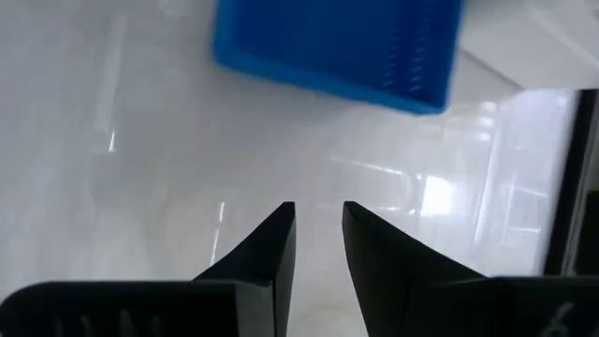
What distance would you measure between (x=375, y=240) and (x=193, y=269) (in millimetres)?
177

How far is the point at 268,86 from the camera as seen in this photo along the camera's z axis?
22.6 cm

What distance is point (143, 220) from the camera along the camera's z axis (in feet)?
0.655

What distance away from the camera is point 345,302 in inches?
10.78

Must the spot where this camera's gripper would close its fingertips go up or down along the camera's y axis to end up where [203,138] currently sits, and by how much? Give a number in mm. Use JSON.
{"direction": "up", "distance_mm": 38}

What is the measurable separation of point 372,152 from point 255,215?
116 mm

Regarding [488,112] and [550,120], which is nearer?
[488,112]

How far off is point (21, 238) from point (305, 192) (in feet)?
0.597

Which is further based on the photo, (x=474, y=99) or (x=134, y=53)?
(x=474, y=99)

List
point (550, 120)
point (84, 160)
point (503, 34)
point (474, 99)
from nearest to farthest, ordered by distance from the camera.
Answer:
point (84, 160)
point (503, 34)
point (474, 99)
point (550, 120)

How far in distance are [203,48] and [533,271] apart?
47.0 cm

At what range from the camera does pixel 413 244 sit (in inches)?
2.88

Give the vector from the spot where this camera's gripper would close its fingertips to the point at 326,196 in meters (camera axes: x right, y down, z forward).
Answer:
(0.013, 0.006, 0.146)

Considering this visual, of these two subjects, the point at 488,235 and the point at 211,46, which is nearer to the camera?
the point at 211,46

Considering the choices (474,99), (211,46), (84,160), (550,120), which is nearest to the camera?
(84,160)

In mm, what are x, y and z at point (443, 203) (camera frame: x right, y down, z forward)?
(149, 38, 313)

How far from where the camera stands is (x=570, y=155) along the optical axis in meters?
0.400

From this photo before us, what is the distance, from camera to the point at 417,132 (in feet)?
0.954

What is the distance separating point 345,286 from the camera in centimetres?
27.2

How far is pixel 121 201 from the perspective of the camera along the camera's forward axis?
7.61 inches

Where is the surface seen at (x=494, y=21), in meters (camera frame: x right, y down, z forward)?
(0.157, -0.115, 0.241)

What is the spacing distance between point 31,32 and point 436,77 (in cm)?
24.2

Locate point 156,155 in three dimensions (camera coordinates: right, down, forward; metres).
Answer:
(-0.093, -0.007, 0.199)

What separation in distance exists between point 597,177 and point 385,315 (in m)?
0.522

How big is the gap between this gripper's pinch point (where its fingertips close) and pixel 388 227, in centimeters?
2.9

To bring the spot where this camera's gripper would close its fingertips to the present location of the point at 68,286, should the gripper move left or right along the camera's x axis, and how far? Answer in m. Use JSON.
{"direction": "left", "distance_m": 0.037}

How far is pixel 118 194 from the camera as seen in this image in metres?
0.192
